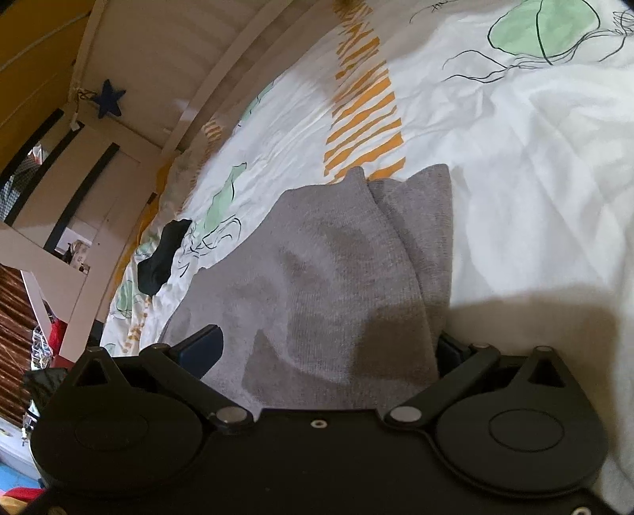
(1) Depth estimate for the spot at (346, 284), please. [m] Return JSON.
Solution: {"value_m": 0.134}
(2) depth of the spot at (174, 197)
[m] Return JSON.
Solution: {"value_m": 1.126}
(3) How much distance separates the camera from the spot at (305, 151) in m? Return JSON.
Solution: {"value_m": 0.364}
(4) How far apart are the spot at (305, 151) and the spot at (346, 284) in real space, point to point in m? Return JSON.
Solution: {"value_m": 0.278}
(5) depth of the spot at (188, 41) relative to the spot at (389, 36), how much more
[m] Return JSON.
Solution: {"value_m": 0.625}
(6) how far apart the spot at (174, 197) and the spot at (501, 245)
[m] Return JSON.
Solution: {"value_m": 1.266}
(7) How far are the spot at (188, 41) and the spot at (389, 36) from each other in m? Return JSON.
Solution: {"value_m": 1.152}
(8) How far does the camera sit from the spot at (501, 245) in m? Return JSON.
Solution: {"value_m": 0.108}
